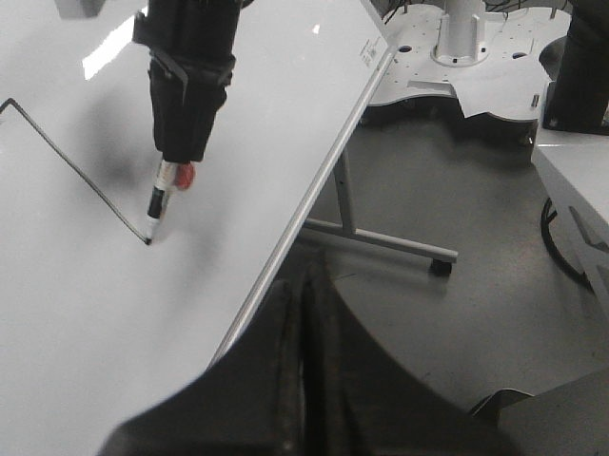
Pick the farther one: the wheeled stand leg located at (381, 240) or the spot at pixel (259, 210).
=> The wheeled stand leg located at (381, 240)
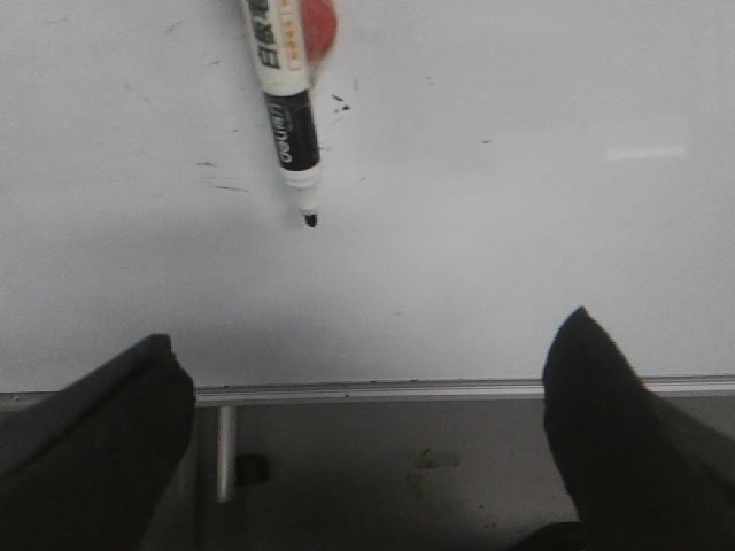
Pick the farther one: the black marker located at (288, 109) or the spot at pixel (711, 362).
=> The spot at pixel (711, 362)
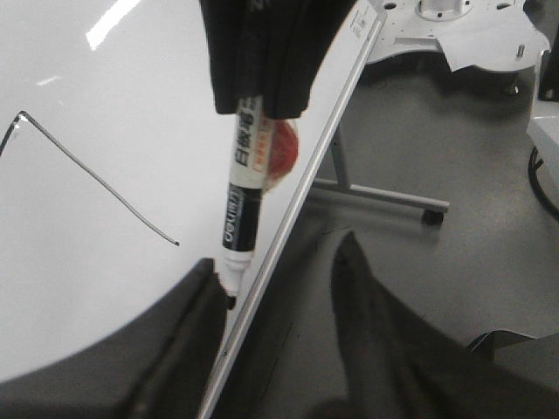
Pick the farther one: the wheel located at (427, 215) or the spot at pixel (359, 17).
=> The wheel located at (427, 215)
